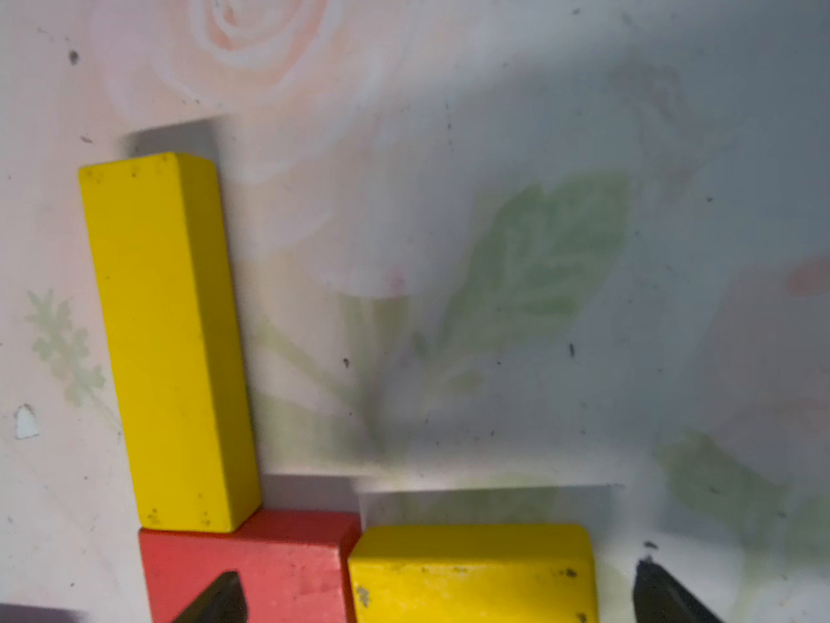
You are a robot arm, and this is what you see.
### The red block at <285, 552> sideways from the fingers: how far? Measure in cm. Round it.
4 centimetres left

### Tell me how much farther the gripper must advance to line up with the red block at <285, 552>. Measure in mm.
15 millimetres

